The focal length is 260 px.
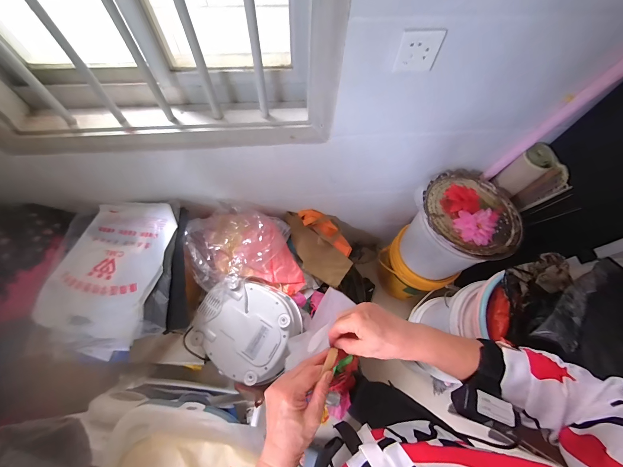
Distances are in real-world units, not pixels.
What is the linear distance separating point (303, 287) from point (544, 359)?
2.646ft

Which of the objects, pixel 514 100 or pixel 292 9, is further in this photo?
pixel 514 100

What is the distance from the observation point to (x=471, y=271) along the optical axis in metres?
1.069

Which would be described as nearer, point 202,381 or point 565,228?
point 565,228

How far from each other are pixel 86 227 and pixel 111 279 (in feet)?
0.892

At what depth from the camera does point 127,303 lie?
30.73 inches

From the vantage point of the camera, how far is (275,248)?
104.7cm

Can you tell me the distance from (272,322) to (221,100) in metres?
0.708

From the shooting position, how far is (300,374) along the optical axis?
363 millimetres

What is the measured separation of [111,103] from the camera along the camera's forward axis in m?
0.680

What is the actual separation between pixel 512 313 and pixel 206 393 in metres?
1.193

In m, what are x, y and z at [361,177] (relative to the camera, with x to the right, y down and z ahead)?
(0.255, -0.285, 1.341)

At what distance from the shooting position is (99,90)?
0.641m

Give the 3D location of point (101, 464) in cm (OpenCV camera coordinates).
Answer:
(-41.4, 45.7, 52.0)

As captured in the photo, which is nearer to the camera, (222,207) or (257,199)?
(222,207)

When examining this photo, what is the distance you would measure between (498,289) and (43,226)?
55.26 inches

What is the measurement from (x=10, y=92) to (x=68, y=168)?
213 mm

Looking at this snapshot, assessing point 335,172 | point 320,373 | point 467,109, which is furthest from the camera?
point 335,172

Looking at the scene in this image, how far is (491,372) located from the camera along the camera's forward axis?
1.087 ft

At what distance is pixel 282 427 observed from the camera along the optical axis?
33.5 cm

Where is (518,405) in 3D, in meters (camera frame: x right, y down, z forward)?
(0.253, 0.210, 0.322)

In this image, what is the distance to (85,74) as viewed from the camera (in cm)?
60.0

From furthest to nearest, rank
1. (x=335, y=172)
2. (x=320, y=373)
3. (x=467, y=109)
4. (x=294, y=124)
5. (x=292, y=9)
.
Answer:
1. (x=335, y=172)
2. (x=467, y=109)
3. (x=294, y=124)
4. (x=292, y=9)
5. (x=320, y=373)
